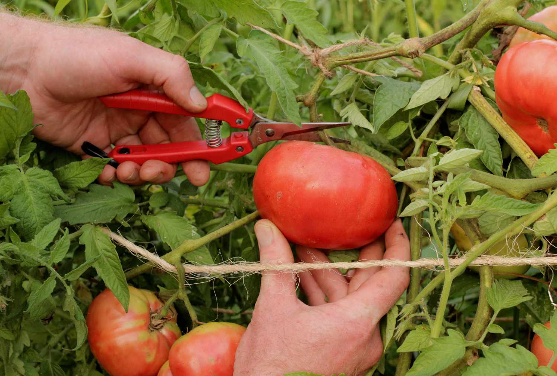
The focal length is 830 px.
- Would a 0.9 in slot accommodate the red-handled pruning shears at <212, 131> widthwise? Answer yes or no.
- No.
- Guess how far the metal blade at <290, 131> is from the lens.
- Approximately 23 in.
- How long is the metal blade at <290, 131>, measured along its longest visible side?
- Approximately 3 in.
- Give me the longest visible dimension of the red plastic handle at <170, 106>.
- Approximately 4 in.
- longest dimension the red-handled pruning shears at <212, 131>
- Approximately 7 in.
